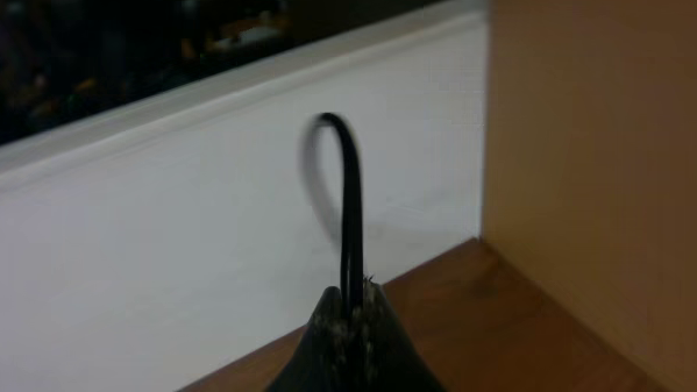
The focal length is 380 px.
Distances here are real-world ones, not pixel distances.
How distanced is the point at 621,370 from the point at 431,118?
38.1cm

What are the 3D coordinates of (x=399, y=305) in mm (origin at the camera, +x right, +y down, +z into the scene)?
(79, 168, 583)

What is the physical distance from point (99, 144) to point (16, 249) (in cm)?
13.0

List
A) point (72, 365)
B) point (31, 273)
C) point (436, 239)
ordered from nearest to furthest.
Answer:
point (31, 273)
point (72, 365)
point (436, 239)

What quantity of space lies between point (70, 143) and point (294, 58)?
0.781ft

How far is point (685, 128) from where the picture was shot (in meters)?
0.316

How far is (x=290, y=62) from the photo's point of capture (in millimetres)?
413

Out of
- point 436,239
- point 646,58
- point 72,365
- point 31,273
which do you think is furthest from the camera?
point 436,239

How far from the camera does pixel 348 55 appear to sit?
41.8 centimetres

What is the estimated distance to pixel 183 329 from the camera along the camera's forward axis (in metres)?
0.486

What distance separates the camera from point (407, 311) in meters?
0.572

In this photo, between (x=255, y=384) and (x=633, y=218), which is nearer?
(x=633, y=218)

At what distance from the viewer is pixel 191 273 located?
0.456m

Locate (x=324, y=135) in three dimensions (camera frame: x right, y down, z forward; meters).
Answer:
(-0.029, -0.073, 0.452)

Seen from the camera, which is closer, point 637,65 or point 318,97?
point 637,65

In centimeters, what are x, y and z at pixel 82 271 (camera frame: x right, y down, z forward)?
(-28.3, 8.0, 39.6)

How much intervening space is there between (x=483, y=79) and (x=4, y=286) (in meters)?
0.599

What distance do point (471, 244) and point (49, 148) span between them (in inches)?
23.33

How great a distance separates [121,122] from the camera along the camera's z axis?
37.0 cm

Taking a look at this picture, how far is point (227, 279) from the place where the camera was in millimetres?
483

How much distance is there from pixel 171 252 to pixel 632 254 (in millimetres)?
510

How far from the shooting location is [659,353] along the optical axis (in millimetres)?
423

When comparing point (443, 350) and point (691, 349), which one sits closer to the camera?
point (691, 349)
